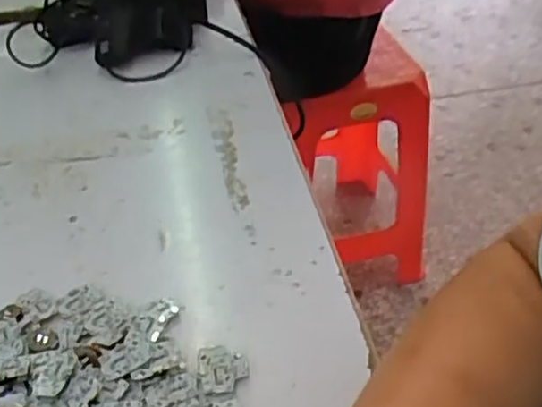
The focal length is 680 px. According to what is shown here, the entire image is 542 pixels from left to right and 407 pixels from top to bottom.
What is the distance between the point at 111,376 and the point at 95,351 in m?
0.020

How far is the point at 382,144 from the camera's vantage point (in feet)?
5.681

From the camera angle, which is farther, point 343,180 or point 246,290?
point 343,180

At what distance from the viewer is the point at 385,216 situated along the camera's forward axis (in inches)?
68.26

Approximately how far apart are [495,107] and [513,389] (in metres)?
1.977

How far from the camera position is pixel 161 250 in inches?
18.19

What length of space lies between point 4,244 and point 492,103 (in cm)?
195.3

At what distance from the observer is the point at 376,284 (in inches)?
58.16

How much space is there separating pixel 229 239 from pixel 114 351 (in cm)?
12.7

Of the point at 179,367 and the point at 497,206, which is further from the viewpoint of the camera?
the point at 497,206

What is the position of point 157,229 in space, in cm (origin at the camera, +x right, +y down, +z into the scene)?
(-8.0, 1.8, 47.7)

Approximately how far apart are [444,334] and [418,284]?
3.908ft

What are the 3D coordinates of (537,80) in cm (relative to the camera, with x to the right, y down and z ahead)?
(82.9, -37.7, 226.9)

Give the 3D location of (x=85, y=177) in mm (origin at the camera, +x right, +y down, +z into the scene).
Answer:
(-144, -20, 521)

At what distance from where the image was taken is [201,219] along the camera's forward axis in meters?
0.486

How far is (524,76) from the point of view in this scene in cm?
232.6

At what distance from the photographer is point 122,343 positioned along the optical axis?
1.259 ft

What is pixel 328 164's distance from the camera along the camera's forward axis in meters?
1.668

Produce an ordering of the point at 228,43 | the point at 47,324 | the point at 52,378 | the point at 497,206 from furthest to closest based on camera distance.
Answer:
the point at 497,206
the point at 228,43
the point at 47,324
the point at 52,378

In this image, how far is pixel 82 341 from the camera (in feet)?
1.303

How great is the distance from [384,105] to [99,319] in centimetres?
90.8

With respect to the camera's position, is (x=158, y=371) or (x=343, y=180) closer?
(x=158, y=371)

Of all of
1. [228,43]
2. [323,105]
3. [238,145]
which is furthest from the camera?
[323,105]
